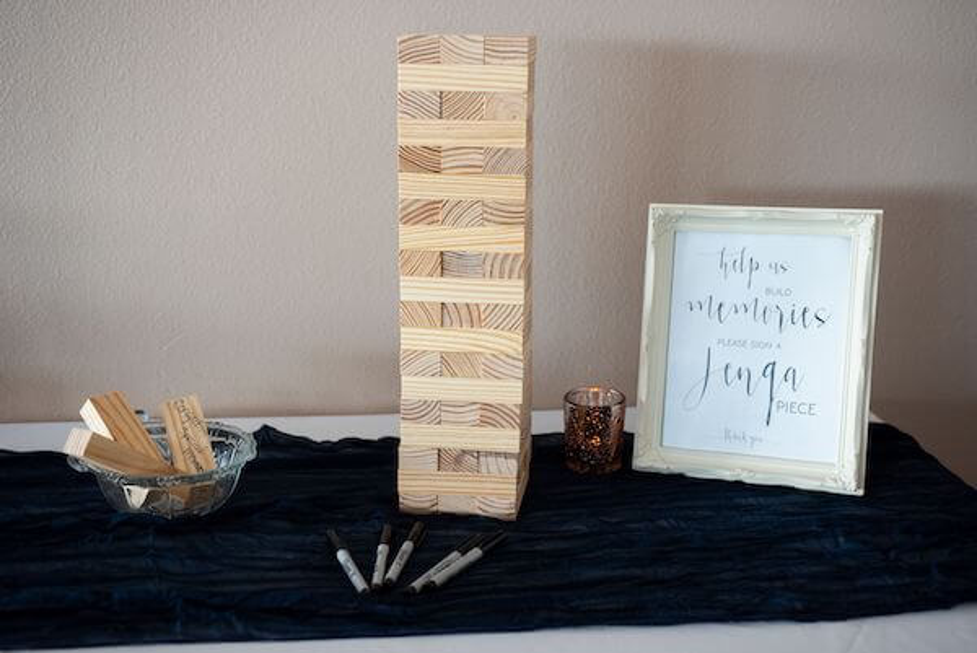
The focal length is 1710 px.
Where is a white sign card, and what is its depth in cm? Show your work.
Pixel: (757, 346)
Edges: (751, 479), (764, 209)
Apparent size = √((764 − 751)² + (479 − 209)²) = 270 px
Real size ≈ 27.2 cm
Depth = focal length × real size / apparent size = 1710 × 27.2 / 270 = 172.3 cm
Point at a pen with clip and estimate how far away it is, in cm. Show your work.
Pixel: (464, 560)
Edges: (425, 588), (503, 533)
Apparent size = √((503 − 425)² + (588 − 533)²) = 95 px
Real size ≈ 8.6 cm
Depth = focal length × real size / apparent size = 1710 × 8.6 / 95 = 154.8 cm
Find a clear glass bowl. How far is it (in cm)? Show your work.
Pixel: (181, 484)
Edges: (103, 494), (256, 455)
Apparent size = √((256 − 103)² + (494 − 455)²) = 158 px
Real size ≈ 14.8 cm
Depth = focal length × real size / apparent size = 1710 × 14.8 / 158 = 160.2 cm
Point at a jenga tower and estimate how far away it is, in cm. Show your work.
Pixel: (463, 272)
Edges: (463, 510), (466, 35)
Apparent size = √((466 − 463)² + (510 − 35)²) = 475 px
Real size ≈ 44.6 cm
Depth = focal length × real size / apparent size = 1710 × 44.6 / 475 = 160.6 cm
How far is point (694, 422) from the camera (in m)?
1.733
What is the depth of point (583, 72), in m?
1.835
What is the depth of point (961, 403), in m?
1.991
